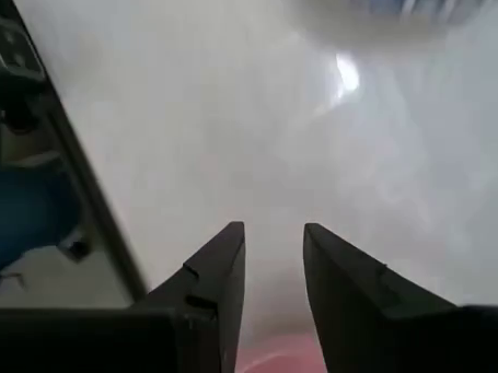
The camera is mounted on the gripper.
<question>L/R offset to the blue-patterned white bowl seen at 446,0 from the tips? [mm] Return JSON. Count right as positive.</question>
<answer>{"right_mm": 126}</answer>
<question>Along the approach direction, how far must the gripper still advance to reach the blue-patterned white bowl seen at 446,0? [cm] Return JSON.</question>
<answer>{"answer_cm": 16.5}</answer>
